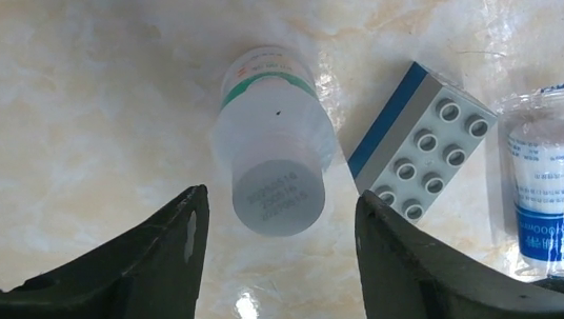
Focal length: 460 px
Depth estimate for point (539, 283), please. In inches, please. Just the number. 11.7
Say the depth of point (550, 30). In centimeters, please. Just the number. 21.8
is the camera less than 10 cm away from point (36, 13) No
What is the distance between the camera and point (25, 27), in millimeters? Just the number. 206
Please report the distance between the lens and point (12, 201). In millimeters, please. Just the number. 248
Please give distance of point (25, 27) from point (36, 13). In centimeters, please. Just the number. 0.9
